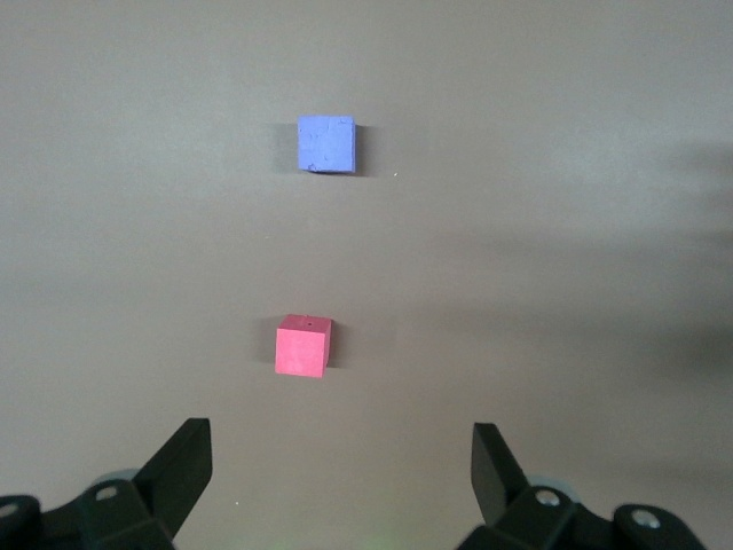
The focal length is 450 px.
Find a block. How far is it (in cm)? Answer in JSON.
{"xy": [326, 138], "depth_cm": 49.5}
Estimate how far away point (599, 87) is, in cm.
52.7
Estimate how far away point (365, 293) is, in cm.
58.9
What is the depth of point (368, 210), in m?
0.567
